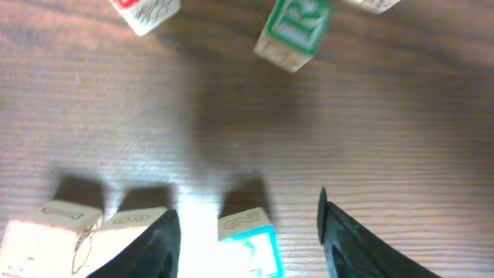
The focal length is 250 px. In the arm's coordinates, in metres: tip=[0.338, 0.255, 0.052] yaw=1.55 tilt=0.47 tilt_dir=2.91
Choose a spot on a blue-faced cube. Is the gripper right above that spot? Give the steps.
Blue-faced cube: pixel (245, 228)
Where the gripper would land: (234, 197)
Error right in the picture ≈ 0.004 m
Error up in the picture ≈ -0.011 m
Picture right, in the arm's axes = (cos(yaw), sin(yaw)) = (cos(1.55), sin(1.55)) = (0.021, 1.000)
Picture up, in the arm's axes = (-sin(yaw), cos(yaw)) = (-1.000, 0.021)
Move = error right · picture right + error up · picture up = 0.004 · (0.021, 1.000) + (-0.011) · (-1.000, 0.021) = (0.011, 0.004) m
Target = tip + move = (0.338, 0.255) + (0.011, 0.004) = (0.349, 0.259) m
Length of the move = √(0.011² + 0.004²) = 0.012 m
Lined up (within 0.02 m)? 0.012 < 0.02, so yes
